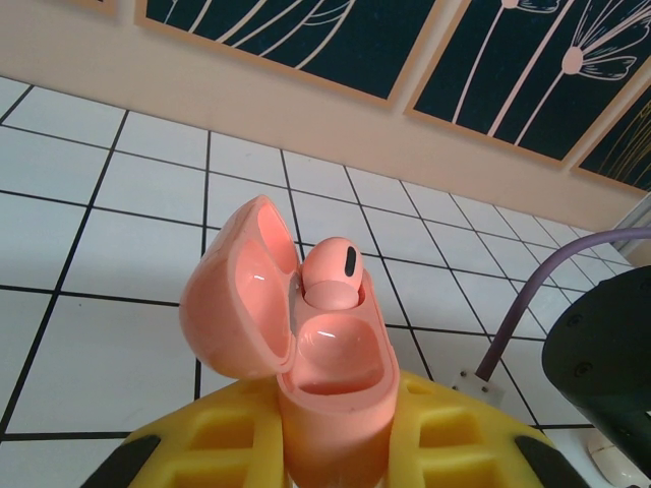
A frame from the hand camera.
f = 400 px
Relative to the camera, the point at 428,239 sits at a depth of 54 centimeters.
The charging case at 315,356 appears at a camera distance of 8 centimeters.
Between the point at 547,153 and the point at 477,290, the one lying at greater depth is the point at 547,153.
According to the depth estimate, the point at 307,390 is 7 centimeters from the camera.
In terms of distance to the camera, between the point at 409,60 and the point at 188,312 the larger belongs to the point at 409,60.
